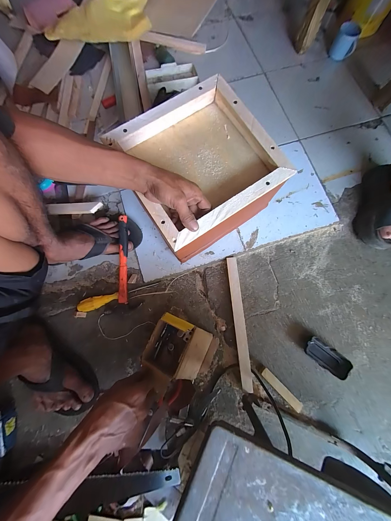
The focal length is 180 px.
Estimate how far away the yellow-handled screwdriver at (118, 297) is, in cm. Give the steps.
Edge pixels: (82, 300), (158, 284)
Physical size parallel to the image plane ≈ 20.7 cm
Apparent size = √((158 − 82)² + (300 − 284)²) = 78 px
Distance from the camera = focal length × physical size ÷ apparent size = 180 × 20.7 ÷ 78 = 47.8 cm
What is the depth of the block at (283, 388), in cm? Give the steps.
Edge pixels: (262, 370), (302, 410)
Physical size parallel to the image plane ≈ 13.6 cm
Apparent size = √((302 − 262)² + (410 − 370)²) = 57 px
Distance from the camera = focal length × physical size ÷ apparent size = 180 × 13.6 ÷ 57 = 42.9 cm
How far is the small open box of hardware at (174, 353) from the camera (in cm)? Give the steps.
Edge pixels: (193, 324), (159, 392)
Physical size parallel to the image plane ≈ 17.7 cm
Apparent size = √((193 − 159)² + (392 − 324)²) = 76 px
Distance from the camera = focal length × physical size ÷ apparent size = 180 × 17.7 ÷ 76 = 41.9 cm
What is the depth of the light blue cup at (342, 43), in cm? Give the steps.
Edge pixels: (355, 22), (336, 61)
Physical size parallel to the image plane ≈ 15.7 cm
Apparent size = √((355 − 336)² + (61 − 22)²) = 43 px
Distance from the camera = focal length × physical size ÷ apparent size = 180 × 15.7 ÷ 43 = 65.7 cm
